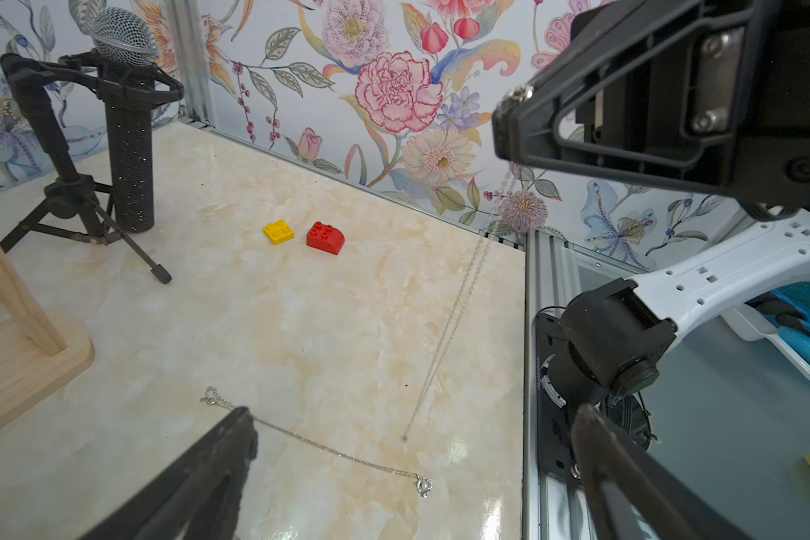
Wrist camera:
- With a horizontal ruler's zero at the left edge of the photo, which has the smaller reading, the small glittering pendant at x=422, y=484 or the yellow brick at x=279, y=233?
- the yellow brick
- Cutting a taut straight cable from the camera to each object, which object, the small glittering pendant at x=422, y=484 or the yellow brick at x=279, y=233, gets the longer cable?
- the yellow brick
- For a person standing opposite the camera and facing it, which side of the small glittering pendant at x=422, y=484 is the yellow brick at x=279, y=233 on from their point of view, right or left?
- right
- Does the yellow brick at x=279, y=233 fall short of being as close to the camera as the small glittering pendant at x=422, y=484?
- yes
